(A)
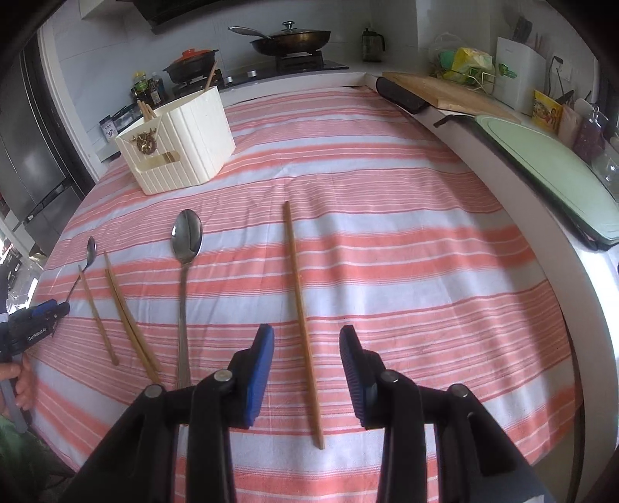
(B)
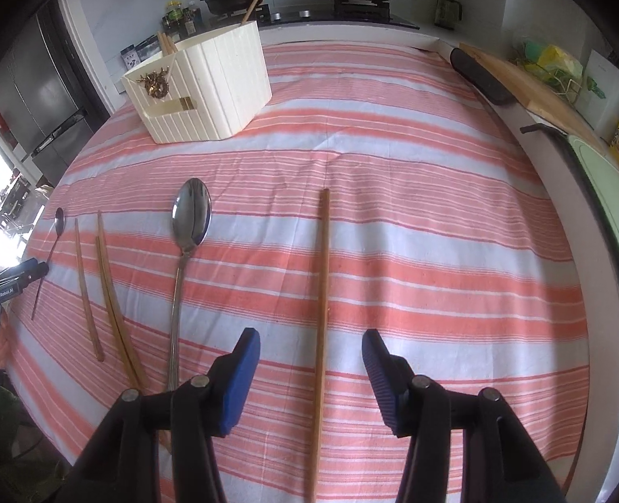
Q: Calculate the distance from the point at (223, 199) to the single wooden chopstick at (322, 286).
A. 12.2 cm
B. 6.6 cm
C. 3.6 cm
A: A.
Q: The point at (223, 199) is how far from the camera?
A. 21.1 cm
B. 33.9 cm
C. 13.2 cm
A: A.
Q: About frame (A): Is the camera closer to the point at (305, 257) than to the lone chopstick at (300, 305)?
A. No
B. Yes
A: A.
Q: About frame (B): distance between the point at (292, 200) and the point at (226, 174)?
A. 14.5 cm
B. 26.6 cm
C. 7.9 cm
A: C.
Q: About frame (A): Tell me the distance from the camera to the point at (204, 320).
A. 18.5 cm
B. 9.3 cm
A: A.
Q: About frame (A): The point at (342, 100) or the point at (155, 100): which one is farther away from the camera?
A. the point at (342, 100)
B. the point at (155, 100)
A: B.
